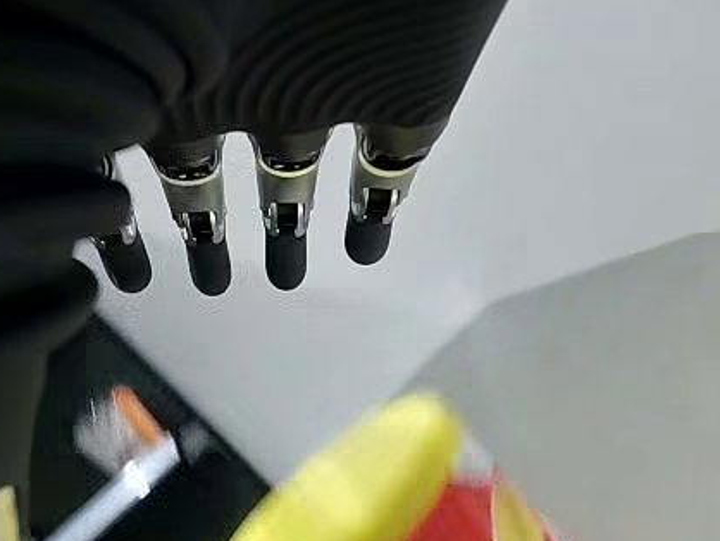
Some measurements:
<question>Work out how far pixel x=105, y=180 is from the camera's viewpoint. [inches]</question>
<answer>2.4 inches</answer>
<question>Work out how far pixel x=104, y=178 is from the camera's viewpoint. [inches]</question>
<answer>2.4 inches</answer>
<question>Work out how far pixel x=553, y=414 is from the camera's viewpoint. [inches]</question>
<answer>22.9 inches</answer>
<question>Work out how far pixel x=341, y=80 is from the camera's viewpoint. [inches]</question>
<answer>3.1 inches</answer>
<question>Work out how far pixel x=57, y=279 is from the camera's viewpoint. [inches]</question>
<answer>2.2 inches</answer>
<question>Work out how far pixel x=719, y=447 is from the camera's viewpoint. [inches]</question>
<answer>16.1 inches</answer>
